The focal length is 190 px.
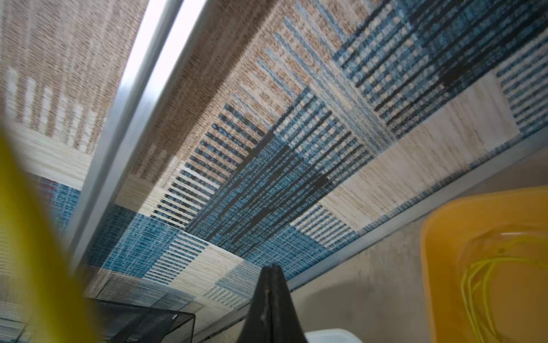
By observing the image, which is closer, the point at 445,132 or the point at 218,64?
the point at 218,64

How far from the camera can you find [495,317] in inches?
7.54

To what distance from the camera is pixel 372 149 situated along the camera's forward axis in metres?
0.27

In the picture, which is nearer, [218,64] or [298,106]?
[218,64]

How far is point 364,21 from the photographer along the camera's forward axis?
7.43 inches

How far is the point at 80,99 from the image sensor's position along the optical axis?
21.6 cm

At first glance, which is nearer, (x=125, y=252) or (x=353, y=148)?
(x=353, y=148)

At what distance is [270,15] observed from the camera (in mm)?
184

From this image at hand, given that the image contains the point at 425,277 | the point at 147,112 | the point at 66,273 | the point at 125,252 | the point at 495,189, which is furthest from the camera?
the point at 125,252

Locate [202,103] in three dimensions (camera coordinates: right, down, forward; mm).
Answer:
(-82, -73, 229)

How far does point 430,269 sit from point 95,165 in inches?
14.41

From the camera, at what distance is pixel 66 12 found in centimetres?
17.2

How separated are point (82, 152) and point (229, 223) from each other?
230mm

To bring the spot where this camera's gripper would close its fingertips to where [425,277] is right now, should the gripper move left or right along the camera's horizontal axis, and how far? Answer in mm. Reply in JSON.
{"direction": "right", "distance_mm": 160}

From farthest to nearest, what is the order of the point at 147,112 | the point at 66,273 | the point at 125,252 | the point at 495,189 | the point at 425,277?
the point at 125,252 → the point at 495,189 → the point at 425,277 → the point at 147,112 → the point at 66,273

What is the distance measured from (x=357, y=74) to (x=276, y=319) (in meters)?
0.23

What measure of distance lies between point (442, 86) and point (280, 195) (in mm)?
244

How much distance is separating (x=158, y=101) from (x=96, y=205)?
0.17m

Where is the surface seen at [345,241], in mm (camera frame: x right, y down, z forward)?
(148, 135, 384)

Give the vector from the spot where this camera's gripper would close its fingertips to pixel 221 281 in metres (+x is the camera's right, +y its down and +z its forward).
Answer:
(-0.119, 0.204, 0.374)

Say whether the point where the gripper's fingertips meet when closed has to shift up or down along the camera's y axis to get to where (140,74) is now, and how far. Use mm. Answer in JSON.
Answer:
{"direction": "up", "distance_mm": 121}

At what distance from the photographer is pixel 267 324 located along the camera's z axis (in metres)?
0.06

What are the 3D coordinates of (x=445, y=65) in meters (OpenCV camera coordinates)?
(0.192, -0.107, 0.212)

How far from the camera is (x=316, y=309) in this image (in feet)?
1.13

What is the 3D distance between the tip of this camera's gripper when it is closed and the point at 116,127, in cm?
18.4

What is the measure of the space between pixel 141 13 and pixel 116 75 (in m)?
0.07

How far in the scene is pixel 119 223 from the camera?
344 millimetres
